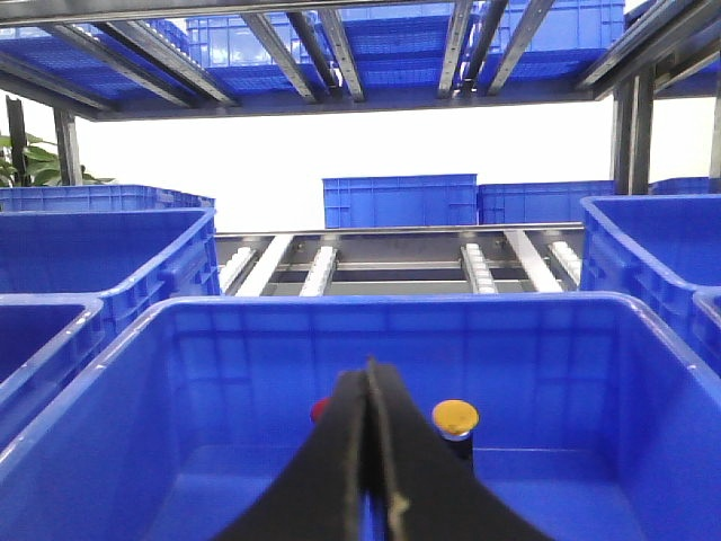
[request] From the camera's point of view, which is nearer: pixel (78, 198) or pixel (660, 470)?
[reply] pixel (660, 470)
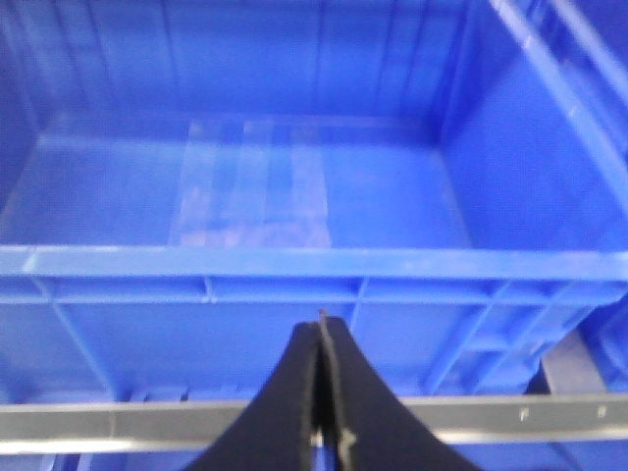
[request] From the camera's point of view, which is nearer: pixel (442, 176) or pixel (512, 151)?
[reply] pixel (512, 151)
